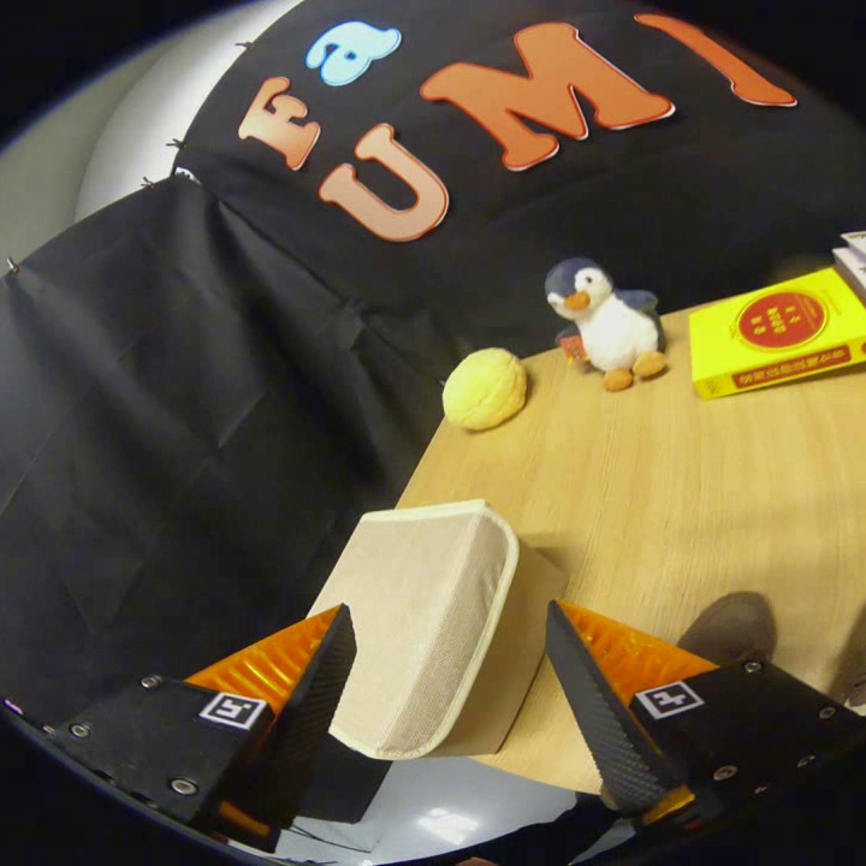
<question>Moving the toy penguin toward the yellow ball: is that a move to the left or to the right in this view?
(1) left
(2) right</question>
<answer>(1)</answer>
<question>Does the yellow ball measure less than 8 cm in width?
(1) No
(2) Yes</question>
<answer>(1)</answer>
